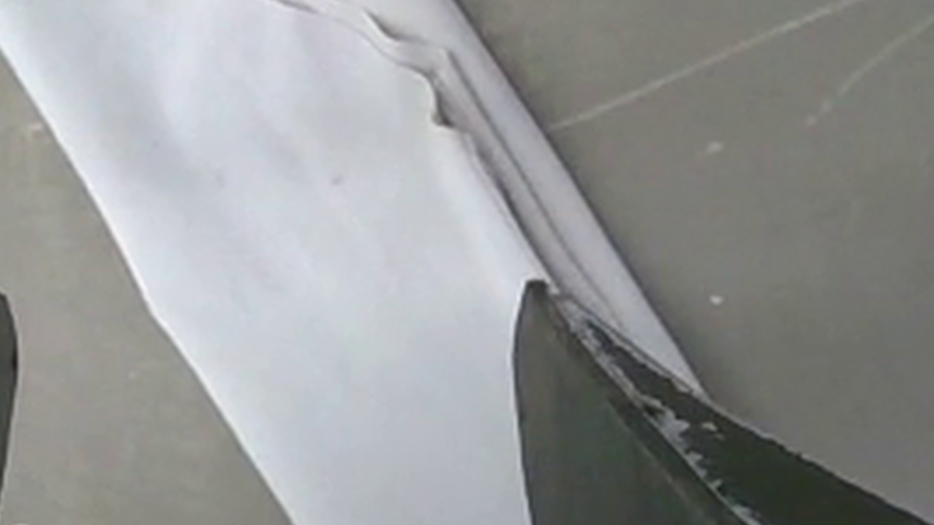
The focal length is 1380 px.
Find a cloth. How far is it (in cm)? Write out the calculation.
Position in the image: (334, 194)
Edges: (194, 369), (546, 140)
Apparent size = √((546 − 194)² + (369 − 140)²) = 420 px
Physical size ≈ 8.3 cm
Distance from the camera = focal length × physical size ÷ apparent size = 1380 × 8.3 ÷ 420 = 27.3 cm
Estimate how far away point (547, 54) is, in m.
0.261
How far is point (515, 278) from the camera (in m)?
0.260
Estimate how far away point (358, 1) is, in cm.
26.6
